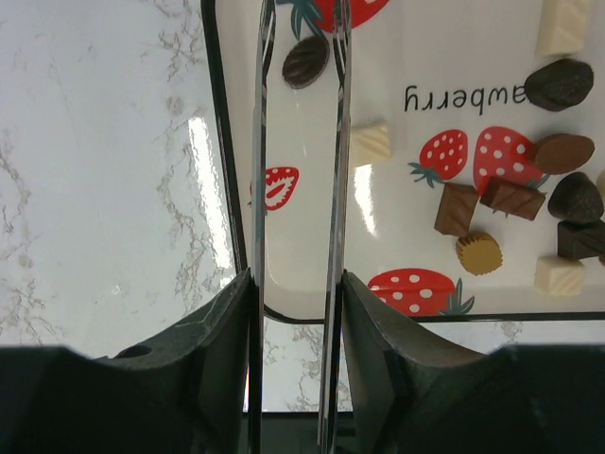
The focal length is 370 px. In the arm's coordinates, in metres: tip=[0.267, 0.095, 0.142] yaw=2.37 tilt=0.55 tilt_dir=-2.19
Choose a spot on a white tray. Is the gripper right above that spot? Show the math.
White tray: at (438, 46)
Spot straight below the gripper: (313, 200)
Error right in the image ≈ 0.079 m
Error up in the image ≈ 0.102 m
Image right, in the arm's axes = (cos(yaw), sin(yaw)) = (cos(2.37), sin(2.37)) = (-0.717, 0.697)
Image up, in the arm's axes = (-sin(yaw), cos(yaw)) = (-0.697, -0.717)
Move = error right × image right + error up × image up = 0.079 × (-0.717, 0.697) + 0.102 × (-0.697, -0.717) = (-0.128, -0.018) m
Target = tip + move = (0.267, 0.095) + (-0.128, -0.018) = (0.139, 0.077) m
Distance to move = √((-0.128)² + (-0.018)²) = 0.129 m
Lined up (within 0.02 m)? 0.129 ≥ 0.02, so no
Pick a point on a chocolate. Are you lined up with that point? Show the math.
Chocolate: at (577, 202)
Spot straight below the gripper: (313, 200)
Error right in the image ≈ 0.178 m
Error up in the image ≈ 0.005 m
Image right, in the arm's axes = (cos(yaw), sin(yaw)) = (cos(2.37), sin(2.37)) = (-0.717, 0.697)
Image up, in the arm's axes = (-sin(yaw), cos(yaw)) = (-0.697, -0.717)
Move = error right × image right + error up × image up = 0.178 × (-0.717, 0.697) + 0.005 × (-0.697, -0.717) = (-0.131, 0.120) m
Target = tip + move = (0.267, 0.095) + (-0.131, 0.120) = (0.136, 0.215) m
Distance to move = √((-0.131)² + 0.120²) = 0.178 m
Lined up (within 0.02 m)? 0.178 ≥ 0.02, so no
